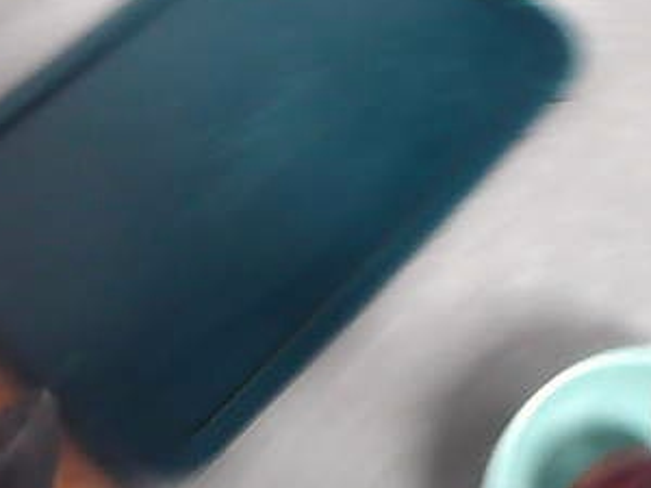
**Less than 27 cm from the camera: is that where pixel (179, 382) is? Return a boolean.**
False

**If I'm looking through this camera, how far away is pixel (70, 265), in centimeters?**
38.3

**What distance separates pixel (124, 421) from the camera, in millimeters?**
366

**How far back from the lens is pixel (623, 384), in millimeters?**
381

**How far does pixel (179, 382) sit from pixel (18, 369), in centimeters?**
5.8

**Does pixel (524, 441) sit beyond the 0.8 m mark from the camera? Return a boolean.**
False

